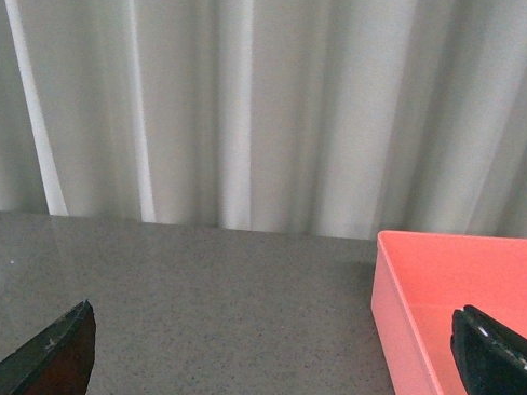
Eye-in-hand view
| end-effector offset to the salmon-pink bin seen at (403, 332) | Right 15.3 centimeters, down 22.2 centimeters, forward 21.8 centimeters |
